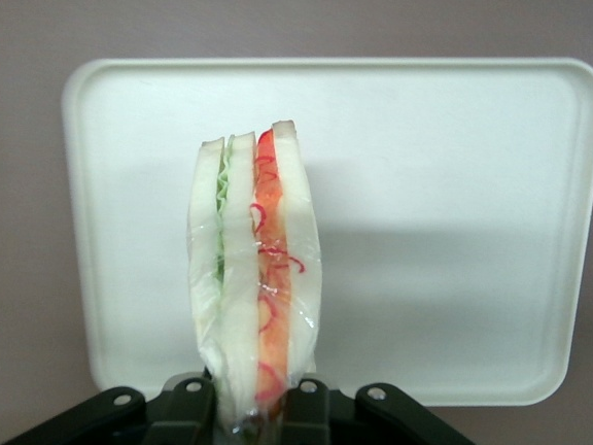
Work out how far point (269, 296) is from point (506, 43). I need it in inches. 10.5in
How far off is point (488, 125) from whoever took this picture, in inches? 11.6in
Camera distance of the sandwich, in inches? 5.3in
Check whether the camera can see a cream tray. True or false? true
